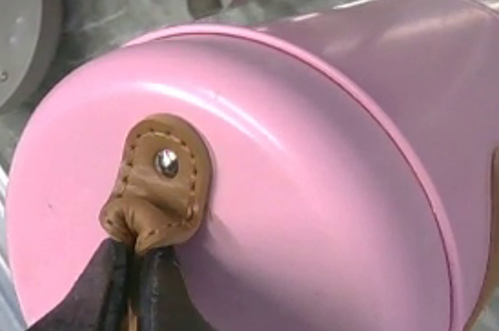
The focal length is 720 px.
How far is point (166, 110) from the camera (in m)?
0.138
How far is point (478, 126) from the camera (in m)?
0.170
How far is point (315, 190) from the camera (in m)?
0.126
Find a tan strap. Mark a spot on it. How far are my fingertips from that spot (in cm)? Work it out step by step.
Where the fingertips would meet: at (139, 255), depth: about 14.9 cm
Tan strap: at (153, 180), depth: about 13.9 cm
Ahead = object depth - fingertip depth = 13.9 - 14.9 = -1.0 cm
Right of the fingertips: about 0.3 cm
Down from the fingertips: about -1.6 cm
Total distance = sqrt(ahead^2 + right^2 + down^2) = sqrt((-1.0)^2 + 0.3^2 + (-1.6)^2) = 1.9 cm
